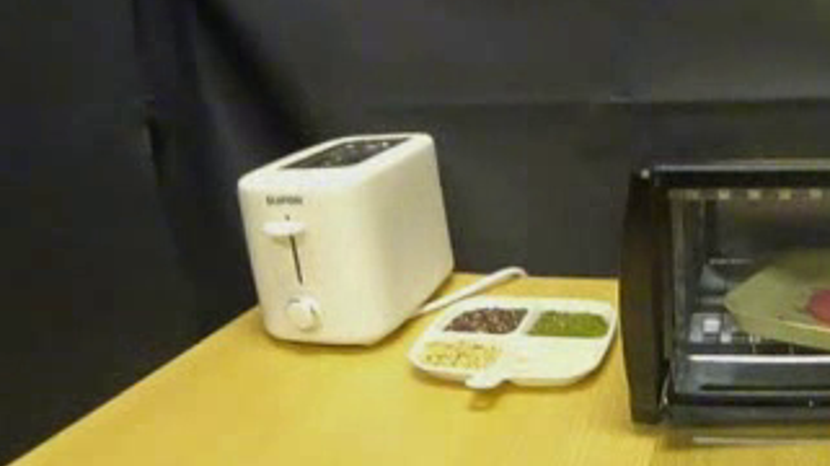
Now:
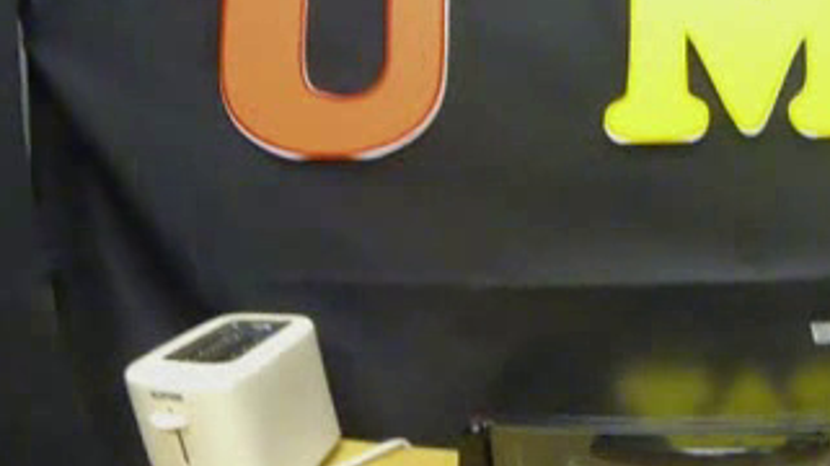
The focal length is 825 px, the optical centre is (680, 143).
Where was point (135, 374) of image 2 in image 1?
[249, 183]
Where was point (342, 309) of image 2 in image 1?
[459, 131]
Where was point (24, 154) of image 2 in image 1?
out of view
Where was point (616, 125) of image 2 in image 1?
out of view
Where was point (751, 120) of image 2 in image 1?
out of view
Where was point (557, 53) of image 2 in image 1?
out of view
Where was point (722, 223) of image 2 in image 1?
out of view
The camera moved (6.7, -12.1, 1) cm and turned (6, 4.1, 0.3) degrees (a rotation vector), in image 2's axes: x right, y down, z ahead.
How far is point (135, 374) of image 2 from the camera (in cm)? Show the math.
Match in image 1: (249, 183)
Lens distortion: too large to triangulate
Estimated depth ~ 53.5 cm
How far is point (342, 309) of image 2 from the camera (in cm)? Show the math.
Match in image 1: (459, 131)
Lens distortion: too large to triangulate
Estimated depth ~ 80.9 cm
